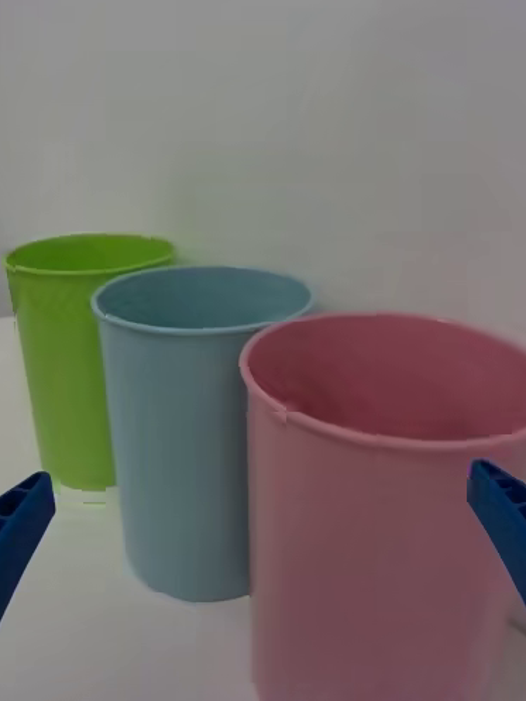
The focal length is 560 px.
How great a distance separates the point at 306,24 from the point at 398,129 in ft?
0.378

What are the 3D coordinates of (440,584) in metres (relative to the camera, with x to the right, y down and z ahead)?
(0.081, 0.107, 0.258)

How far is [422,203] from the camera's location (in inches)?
14.87

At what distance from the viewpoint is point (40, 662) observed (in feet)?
1.229

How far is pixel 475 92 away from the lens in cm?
33.1

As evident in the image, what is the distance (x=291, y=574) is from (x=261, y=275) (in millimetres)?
255

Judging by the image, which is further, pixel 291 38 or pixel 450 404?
pixel 291 38

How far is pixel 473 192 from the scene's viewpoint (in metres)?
0.349

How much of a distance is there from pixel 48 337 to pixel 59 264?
134mm

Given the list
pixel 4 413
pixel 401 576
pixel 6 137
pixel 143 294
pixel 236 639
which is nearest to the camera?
pixel 401 576

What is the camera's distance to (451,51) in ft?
1.098

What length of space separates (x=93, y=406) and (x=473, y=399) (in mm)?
329

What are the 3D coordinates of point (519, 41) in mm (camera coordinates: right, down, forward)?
(146, -176, 306)

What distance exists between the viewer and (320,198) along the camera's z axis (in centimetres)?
43.9

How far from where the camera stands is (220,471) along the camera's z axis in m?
0.377

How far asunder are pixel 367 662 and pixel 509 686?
0.151 meters

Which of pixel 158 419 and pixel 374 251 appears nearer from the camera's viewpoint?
pixel 158 419

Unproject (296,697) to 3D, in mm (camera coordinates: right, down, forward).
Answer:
(19, 195, 318)

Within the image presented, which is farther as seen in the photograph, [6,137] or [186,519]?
[6,137]

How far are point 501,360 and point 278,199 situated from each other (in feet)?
0.782

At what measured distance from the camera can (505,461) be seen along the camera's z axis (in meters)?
0.233

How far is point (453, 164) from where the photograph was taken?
354 mm

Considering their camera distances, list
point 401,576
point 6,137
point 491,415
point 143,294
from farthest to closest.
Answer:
1. point 6,137
2. point 143,294
3. point 491,415
4. point 401,576
